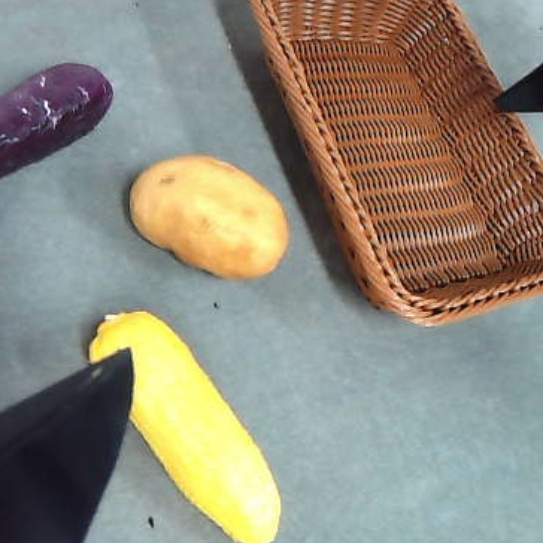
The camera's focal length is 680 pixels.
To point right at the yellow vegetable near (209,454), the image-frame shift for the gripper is down.
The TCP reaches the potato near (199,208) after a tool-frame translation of 9.2 centimeters left, 4.7 centimeters down and 24.0 centimeters forward.
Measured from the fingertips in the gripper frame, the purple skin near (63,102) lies 17.0 centimeters left, 0.5 centimeters up and 27.1 centimeters forward.
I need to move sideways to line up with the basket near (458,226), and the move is 7.4 centimeters right.
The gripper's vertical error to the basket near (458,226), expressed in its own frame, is 11.1 centimeters down.
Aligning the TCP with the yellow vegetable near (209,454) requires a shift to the left.
